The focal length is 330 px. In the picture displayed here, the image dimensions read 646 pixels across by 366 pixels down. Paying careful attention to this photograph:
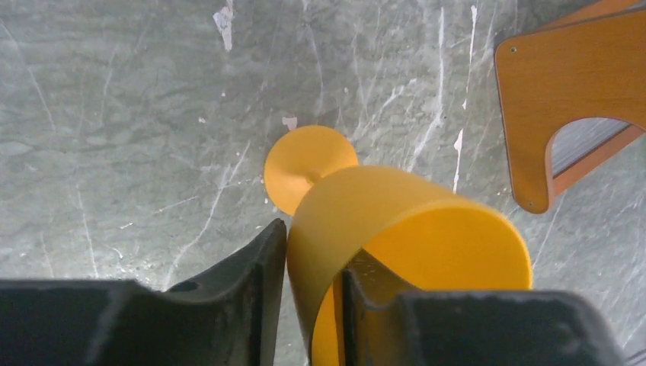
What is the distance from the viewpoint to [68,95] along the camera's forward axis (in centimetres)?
18.7

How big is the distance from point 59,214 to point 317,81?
0.19 metres

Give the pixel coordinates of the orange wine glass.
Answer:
(412, 229)

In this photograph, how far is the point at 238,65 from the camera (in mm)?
223

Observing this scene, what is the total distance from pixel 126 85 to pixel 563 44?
1.069 ft

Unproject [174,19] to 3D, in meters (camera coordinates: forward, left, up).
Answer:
(0.201, 0.092, 0.102)

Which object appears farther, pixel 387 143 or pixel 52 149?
pixel 387 143

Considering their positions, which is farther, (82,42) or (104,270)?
(104,270)

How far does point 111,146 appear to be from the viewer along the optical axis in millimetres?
201

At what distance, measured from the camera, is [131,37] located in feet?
0.64

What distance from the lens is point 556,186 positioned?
0.37 metres

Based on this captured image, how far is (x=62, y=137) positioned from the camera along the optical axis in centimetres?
18.9

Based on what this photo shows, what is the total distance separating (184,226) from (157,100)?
86 mm

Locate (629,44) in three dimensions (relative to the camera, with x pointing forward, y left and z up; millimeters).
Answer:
(229, -216, 99)

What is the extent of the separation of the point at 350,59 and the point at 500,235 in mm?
175

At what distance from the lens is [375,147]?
284 millimetres

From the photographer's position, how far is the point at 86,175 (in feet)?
0.65

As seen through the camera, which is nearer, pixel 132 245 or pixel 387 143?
pixel 132 245
